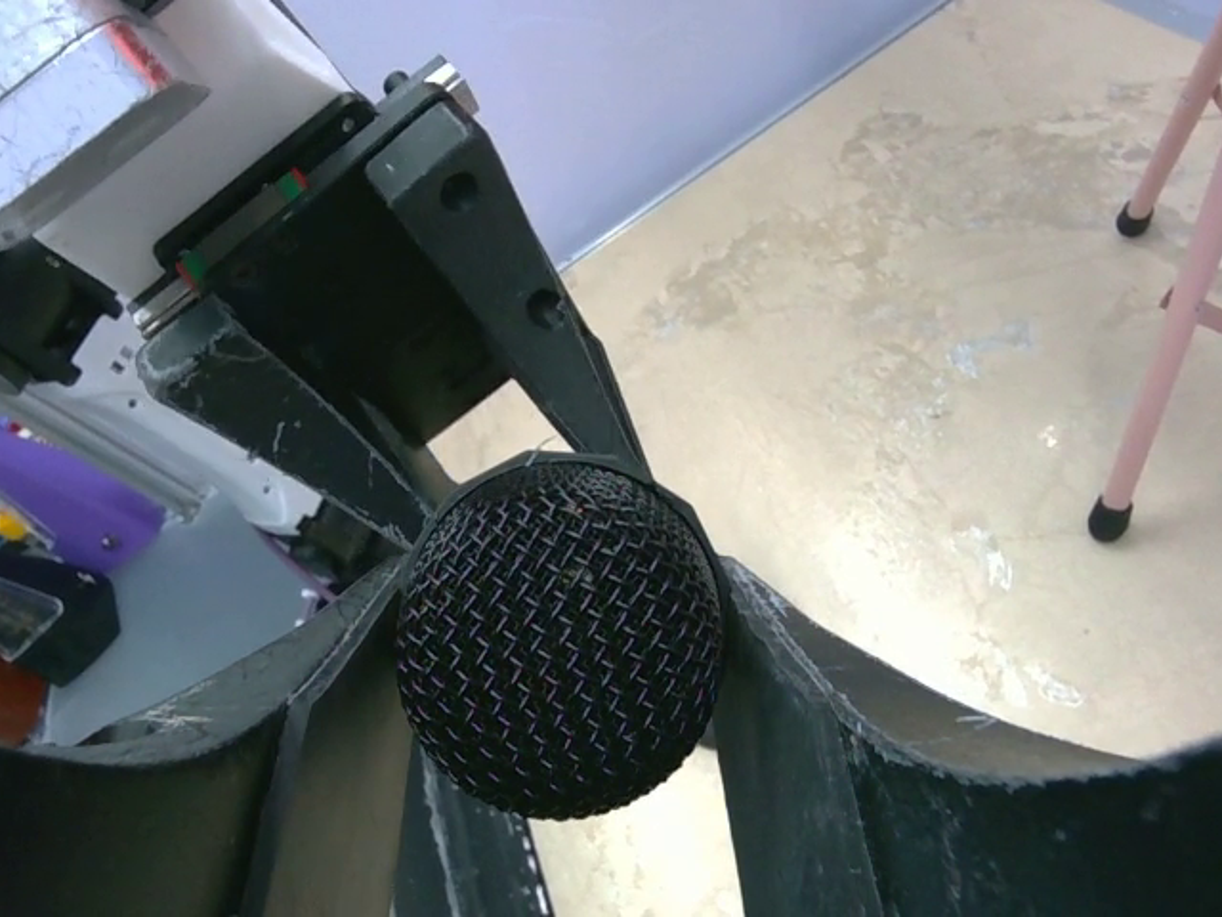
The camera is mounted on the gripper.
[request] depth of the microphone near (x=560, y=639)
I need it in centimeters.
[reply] Depth: 10.5cm.
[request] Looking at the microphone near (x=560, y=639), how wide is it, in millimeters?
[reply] Somewhere near 43mm.
